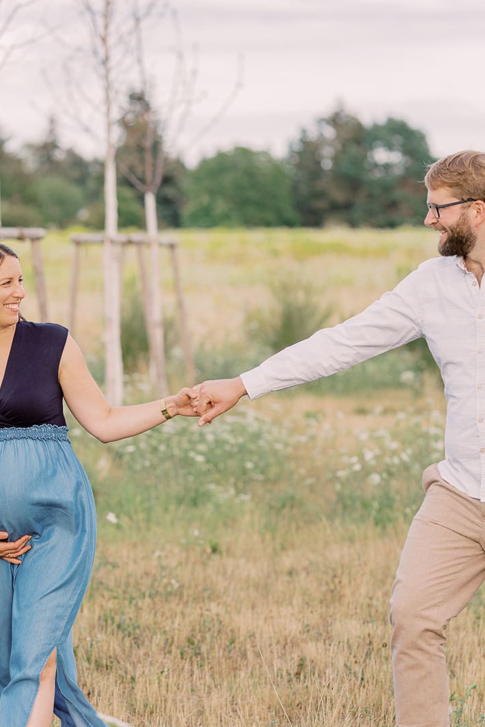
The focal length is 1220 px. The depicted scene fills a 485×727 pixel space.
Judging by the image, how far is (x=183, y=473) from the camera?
388 inches

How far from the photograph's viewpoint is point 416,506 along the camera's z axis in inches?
357

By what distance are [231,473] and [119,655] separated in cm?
409

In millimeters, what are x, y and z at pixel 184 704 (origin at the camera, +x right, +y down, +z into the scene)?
(-258, 1528, 5481)

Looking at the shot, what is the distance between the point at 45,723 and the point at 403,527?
15.4ft

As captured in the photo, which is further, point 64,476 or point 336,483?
point 336,483

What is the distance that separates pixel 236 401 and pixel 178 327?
15.5 metres

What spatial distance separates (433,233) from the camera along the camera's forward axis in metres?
46.8

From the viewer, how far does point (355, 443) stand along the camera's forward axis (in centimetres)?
1194

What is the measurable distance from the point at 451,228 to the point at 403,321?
456mm

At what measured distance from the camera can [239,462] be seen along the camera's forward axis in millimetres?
10428

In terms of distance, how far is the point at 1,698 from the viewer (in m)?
4.22

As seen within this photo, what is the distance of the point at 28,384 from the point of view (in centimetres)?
430

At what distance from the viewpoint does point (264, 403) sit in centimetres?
1603

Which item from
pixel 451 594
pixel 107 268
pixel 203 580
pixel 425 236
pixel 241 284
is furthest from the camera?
pixel 425 236

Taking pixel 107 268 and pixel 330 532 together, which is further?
pixel 107 268

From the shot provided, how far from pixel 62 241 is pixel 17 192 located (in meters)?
26.4

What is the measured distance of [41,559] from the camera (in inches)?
169

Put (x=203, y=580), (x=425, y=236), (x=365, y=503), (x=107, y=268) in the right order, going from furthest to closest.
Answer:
(x=425, y=236) > (x=107, y=268) > (x=365, y=503) > (x=203, y=580)

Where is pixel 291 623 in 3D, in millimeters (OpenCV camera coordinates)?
(264, 1403, 6581)

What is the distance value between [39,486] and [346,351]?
128 cm

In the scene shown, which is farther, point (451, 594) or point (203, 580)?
point (203, 580)

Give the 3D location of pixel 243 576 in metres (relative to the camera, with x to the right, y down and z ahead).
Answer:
(0.00, 1.31, 7.50)
